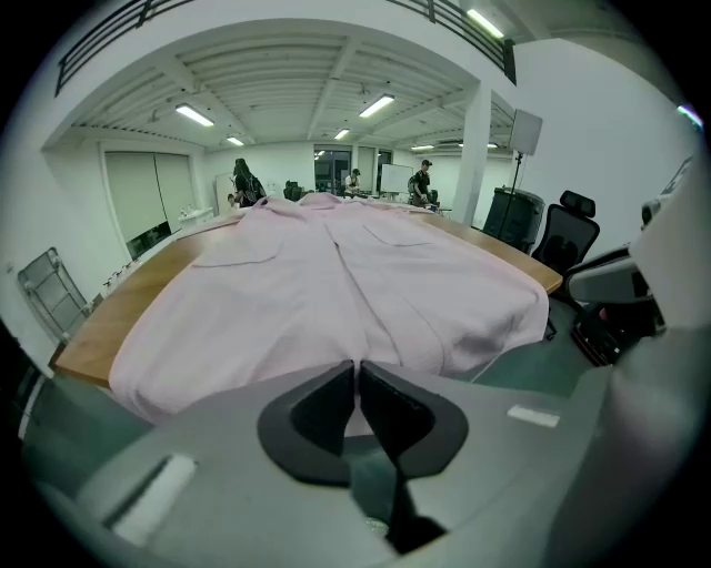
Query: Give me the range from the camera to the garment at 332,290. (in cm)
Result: 18.6 centimeters.
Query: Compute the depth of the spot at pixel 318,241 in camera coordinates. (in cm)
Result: 31.4 centimeters.
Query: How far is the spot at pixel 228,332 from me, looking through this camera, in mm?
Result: 127 millimeters.
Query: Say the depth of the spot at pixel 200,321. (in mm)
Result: 133 millimeters.
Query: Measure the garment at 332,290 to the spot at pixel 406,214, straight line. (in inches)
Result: 18.2 inches.
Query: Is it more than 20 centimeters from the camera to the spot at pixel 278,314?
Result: No.
